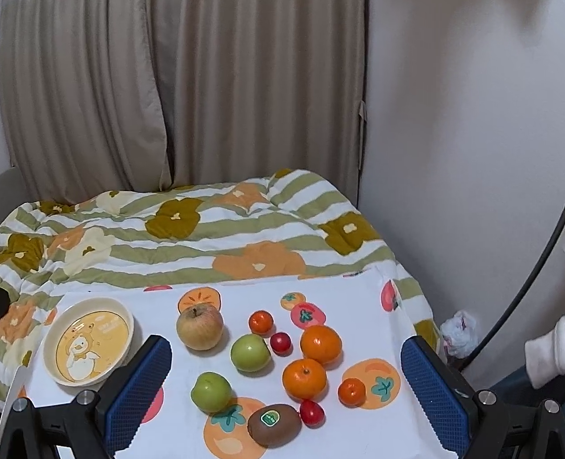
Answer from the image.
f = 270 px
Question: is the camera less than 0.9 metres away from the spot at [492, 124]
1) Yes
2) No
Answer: 1) Yes

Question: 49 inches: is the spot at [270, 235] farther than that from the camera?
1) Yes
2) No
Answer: 2) No

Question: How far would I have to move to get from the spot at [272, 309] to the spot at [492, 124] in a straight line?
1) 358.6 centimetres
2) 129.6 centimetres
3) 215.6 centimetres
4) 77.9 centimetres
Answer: 4) 77.9 centimetres

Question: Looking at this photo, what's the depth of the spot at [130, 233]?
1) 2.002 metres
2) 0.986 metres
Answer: 2) 0.986 metres

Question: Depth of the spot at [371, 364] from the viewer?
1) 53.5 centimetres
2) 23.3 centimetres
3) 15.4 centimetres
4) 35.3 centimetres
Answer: 4) 35.3 centimetres

